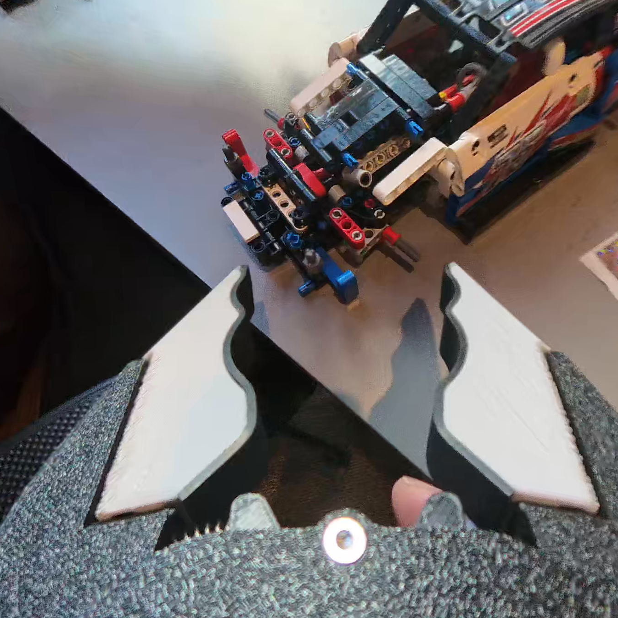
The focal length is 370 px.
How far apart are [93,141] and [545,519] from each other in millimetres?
307

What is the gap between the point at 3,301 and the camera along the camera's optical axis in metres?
0.286

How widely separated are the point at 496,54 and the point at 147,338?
0.965 ft

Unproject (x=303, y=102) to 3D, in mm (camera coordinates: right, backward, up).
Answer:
(-1, -192, 107)

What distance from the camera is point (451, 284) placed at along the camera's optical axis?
0.388 ft

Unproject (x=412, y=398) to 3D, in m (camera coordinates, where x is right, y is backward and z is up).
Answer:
(0.051, -0.173, -0.043)

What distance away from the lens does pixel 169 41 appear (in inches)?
11.18

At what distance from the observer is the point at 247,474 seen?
7.4 centimetres

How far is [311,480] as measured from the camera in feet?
2.262

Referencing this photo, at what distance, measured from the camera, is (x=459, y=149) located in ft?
0.512

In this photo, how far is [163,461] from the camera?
7.0 cm

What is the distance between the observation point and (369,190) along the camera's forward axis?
179 millimetres

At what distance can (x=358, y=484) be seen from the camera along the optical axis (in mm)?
496

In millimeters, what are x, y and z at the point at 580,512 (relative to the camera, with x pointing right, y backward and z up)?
(44, -55, -33)
